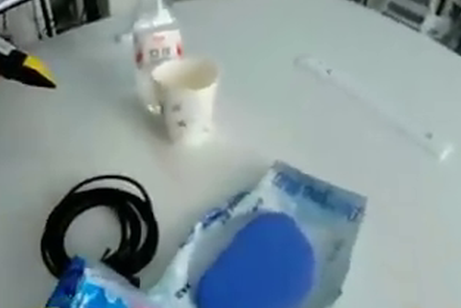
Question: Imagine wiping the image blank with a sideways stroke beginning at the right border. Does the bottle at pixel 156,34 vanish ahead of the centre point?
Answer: No.

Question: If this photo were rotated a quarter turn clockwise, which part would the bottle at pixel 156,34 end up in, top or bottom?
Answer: Top.

